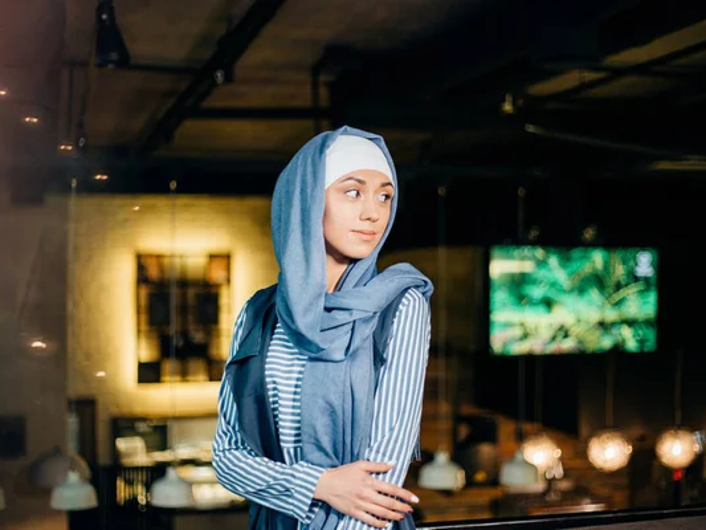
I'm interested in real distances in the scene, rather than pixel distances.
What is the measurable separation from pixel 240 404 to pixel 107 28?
2736 millimetres

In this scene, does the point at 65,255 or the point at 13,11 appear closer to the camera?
the point at 13,11

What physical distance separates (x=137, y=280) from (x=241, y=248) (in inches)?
24.1

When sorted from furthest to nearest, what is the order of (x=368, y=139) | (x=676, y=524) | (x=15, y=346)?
(x=15, y=346), (x=676, y=524), (x=368, y=139)

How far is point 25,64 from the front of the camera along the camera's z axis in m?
4.39

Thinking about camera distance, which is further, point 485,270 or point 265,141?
point 485,270

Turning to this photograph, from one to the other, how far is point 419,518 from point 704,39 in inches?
132

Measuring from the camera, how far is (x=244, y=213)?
5.39 m

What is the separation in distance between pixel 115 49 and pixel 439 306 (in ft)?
10.6

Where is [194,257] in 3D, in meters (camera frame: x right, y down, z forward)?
(-0.92, -0.04, 5.53)

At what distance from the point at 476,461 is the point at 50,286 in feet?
10.5

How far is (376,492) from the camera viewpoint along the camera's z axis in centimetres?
153

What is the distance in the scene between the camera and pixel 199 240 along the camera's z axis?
217 inches

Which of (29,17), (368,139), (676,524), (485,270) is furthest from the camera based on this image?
(485,270)

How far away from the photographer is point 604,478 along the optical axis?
712cm

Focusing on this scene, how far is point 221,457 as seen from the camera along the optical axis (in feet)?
5.52

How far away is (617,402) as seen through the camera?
7270 millimetres

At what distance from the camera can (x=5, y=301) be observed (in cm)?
483

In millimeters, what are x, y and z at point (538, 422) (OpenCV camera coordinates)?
(1357, 1148, 6969)

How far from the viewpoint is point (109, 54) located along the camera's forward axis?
12.9 ft

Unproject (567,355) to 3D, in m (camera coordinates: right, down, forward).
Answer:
(1.58, 0.67, 7.00)

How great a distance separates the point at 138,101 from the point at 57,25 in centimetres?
61

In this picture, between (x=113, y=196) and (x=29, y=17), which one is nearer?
(x=29, y=17)
